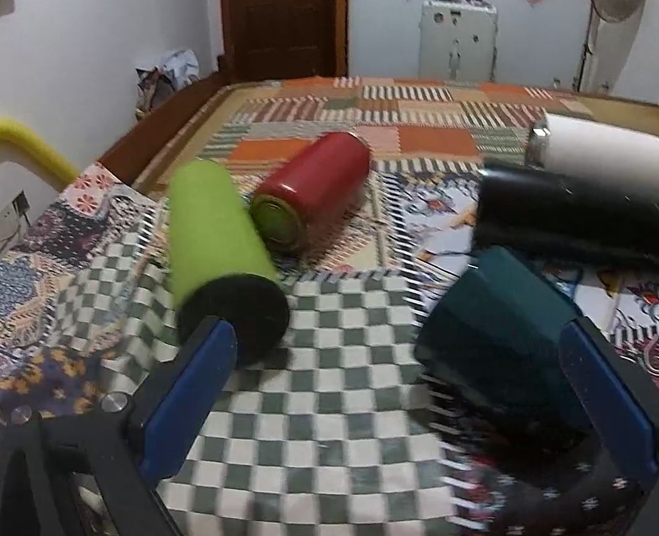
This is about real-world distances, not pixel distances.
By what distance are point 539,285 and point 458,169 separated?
648 mm

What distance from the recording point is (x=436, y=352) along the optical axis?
164 mm

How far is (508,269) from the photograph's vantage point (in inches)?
6.05

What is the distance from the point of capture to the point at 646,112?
41.38 inches

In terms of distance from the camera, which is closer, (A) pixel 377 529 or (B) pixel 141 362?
(A) pixel 377 529

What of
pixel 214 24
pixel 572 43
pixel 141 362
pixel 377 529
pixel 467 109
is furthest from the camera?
pixel 214 24

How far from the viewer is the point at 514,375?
0.459 feet

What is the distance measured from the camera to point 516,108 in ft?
3.346

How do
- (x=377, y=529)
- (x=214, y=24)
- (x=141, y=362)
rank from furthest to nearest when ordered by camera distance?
(x=214, y=24) > (x=141, y=362) > (x=377, y=529)

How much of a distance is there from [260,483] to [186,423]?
98 millimetres

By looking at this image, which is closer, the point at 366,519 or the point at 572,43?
the point at 366,519

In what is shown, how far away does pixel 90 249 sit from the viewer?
48.9 cm

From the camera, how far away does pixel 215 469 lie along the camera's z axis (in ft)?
0.551

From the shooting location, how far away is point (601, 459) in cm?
14.1

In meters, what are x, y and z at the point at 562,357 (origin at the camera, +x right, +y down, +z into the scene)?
(0.068, 0.029, 0.100)

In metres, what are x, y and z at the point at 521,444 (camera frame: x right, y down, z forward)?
(0.088, 0.090, 0.159)

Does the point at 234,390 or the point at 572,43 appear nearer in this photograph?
the point at 234,390

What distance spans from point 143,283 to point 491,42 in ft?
5.903

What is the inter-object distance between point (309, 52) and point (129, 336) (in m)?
2.705

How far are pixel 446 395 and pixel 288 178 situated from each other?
0.570 feet

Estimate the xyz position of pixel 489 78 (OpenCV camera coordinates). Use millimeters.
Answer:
(747, -891, 1573)

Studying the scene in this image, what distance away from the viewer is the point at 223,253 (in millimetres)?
197
